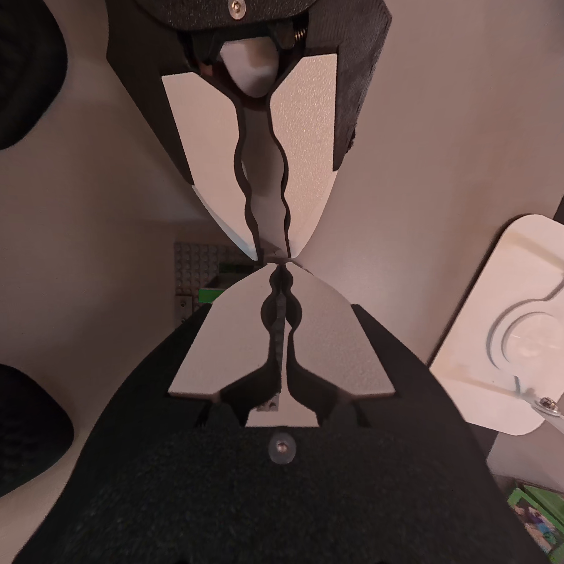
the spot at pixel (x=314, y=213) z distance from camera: 123 millimetres
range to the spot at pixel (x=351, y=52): 86 millimetres
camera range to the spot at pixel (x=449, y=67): 196 millimetres
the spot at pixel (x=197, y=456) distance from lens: 48 millimetres
